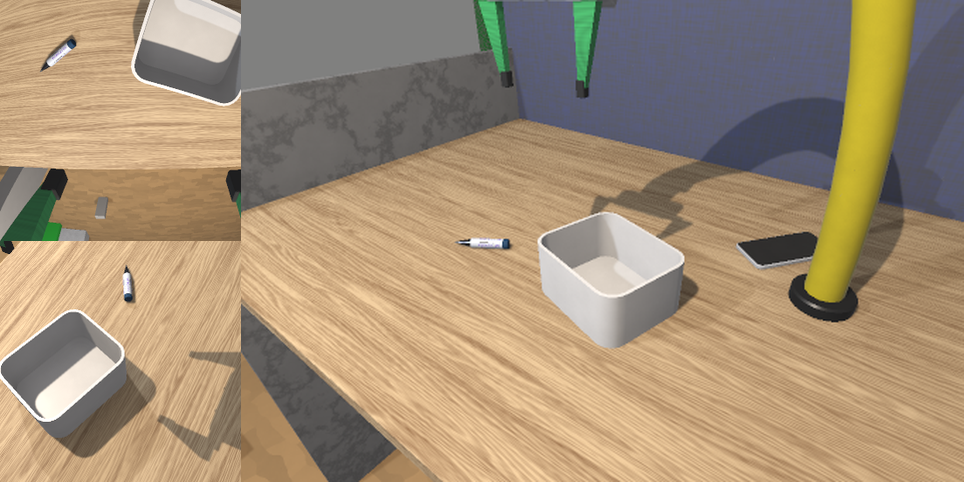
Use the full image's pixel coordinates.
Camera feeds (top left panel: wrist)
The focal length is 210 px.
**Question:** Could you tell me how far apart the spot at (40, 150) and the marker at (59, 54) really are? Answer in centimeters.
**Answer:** About 27.0 centimetres, straight-line.

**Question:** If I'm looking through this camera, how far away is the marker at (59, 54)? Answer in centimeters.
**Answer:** Around 37.1 centimetres.

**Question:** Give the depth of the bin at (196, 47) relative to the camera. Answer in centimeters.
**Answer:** The camera is 34.2 centimetres from the bin at (196, 47).

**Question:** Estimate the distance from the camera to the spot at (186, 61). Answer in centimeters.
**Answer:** Its depth is about 35.9 centimetres.

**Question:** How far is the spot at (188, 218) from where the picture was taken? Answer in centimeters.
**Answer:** Close to 214.0 centimetres.

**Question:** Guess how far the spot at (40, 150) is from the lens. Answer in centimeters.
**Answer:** Somewhere near 52.7 centimetres.

